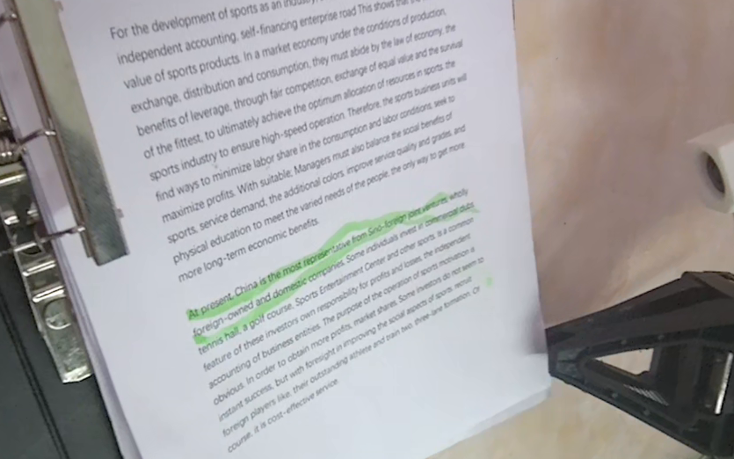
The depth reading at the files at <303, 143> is 21.8 cm.
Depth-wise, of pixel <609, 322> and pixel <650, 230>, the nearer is pixel <609, 322>.
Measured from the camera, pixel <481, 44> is 27.4 cm away.
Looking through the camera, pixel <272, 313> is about 21.7 cm away.
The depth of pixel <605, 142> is 35.7 cm.
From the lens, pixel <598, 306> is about 38.0 cm away.
